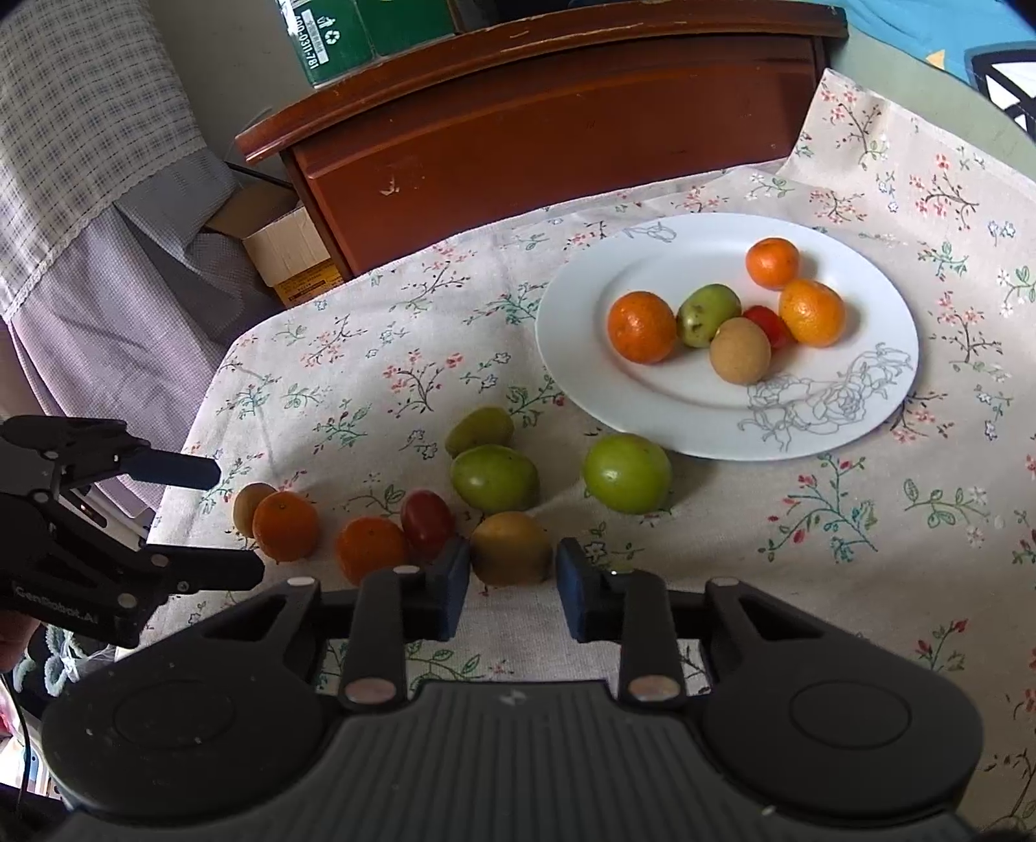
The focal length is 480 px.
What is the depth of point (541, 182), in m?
0.338
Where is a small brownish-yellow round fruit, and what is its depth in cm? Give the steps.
Location: (510, 548)
Edges: (508, 512), (514, 586)
Span in pixels = √((514 − 508)² + (586 − 512)²) = 74 px
True span ≈ 2.6 cm
Depth = focal length × true span / span in pixels = 480 × 2.6 / 74 = 16.9 cm
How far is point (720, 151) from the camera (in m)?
0.317
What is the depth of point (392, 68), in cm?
24.8
